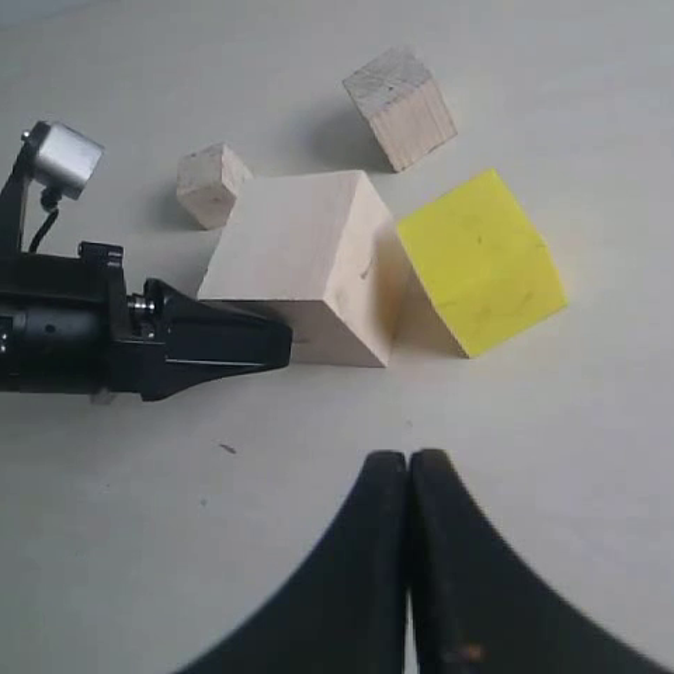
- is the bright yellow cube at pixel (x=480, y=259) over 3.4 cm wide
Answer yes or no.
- yes
